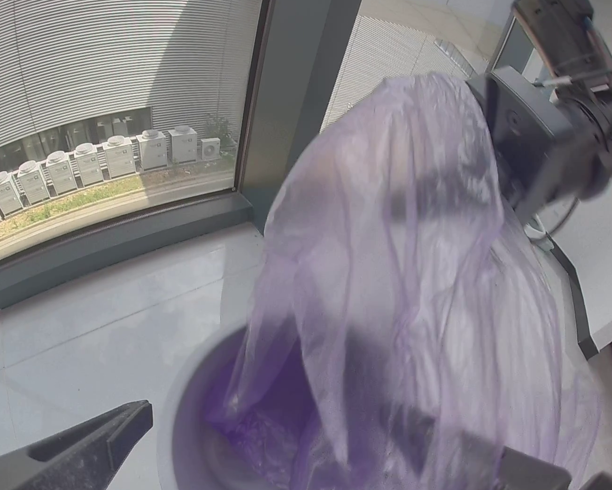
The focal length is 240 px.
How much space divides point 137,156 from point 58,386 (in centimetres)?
45.9

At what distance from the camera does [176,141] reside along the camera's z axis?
1.494ft

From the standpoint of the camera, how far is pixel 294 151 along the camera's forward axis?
1.566ft

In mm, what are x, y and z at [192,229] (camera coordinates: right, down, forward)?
(-259, -43, 530)

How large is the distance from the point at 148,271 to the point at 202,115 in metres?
0.348

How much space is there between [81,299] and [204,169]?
0.398 meters

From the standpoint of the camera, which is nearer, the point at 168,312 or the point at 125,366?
the point at 125,366

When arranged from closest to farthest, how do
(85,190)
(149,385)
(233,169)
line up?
(149,385) < (85,190) < (233,169)

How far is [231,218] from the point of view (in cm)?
59.6

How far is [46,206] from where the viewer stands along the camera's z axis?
12.69 inches

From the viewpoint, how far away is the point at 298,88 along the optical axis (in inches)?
15.65

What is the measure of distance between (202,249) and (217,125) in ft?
0.924

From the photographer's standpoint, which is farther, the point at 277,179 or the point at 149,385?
the point at 277,179

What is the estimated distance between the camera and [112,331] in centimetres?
33.0

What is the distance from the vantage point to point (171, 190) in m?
0.519

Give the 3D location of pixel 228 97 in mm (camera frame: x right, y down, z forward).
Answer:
(-148, -316, 467)

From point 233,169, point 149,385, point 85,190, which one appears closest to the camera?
point 149,385

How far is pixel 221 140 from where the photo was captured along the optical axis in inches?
20.72

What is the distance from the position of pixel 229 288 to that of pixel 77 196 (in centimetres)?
38.0

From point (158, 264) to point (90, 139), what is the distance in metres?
0.289

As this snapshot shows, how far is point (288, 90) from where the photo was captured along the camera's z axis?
412 millimetres

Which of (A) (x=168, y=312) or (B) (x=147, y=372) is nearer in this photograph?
(B) (x=147, y=372)

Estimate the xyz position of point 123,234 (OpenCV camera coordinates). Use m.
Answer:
(-0.383, -0.036, 0.432)
